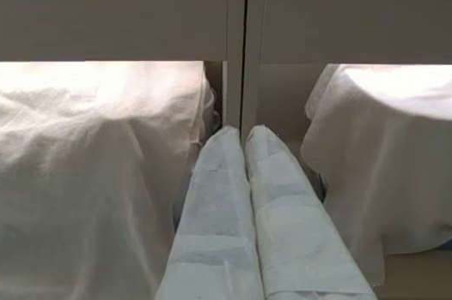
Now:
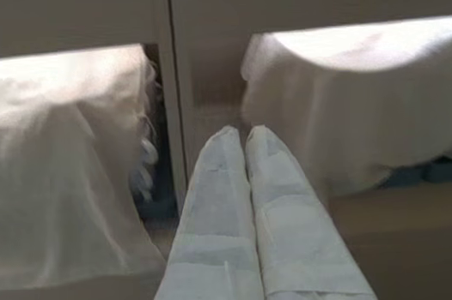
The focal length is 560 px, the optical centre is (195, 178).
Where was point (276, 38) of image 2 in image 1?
[348, 74]
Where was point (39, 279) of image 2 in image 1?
out of view
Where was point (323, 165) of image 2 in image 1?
[384, 217]
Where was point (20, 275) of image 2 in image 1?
[47, 295]
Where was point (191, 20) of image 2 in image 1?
[266, 39]
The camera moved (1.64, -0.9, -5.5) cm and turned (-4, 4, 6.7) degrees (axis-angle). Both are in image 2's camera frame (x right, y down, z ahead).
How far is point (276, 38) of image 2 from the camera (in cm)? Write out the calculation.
Same point in image 1: (348, 74)
Lens distortion: small
Without the rotation = (348, 74) rotated by (4, -4, -6.7) degrees = (294, 20)
Disparity in x = 294 − 276 = 18 px
Pixels from centre = 294 − 195 = 99 px
Depth = (focal length × move right − pixels from centre × move ahead) ÷ disparity = (560 × 1.64 − 99 × (-5.5)) ÷ 18 = (918.4 − (-544.5)) ÷ 18 = 1462.9 ÷ 18 = 81.3 cm
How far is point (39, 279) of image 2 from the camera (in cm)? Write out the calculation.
Same point in image 1: out of view, so can't triangulate
Depth by eye ≈ 86.8 cm
